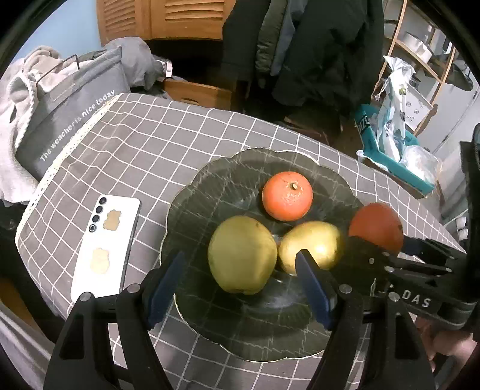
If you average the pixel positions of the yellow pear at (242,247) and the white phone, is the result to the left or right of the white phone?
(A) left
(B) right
B
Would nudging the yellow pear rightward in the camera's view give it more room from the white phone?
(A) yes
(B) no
A
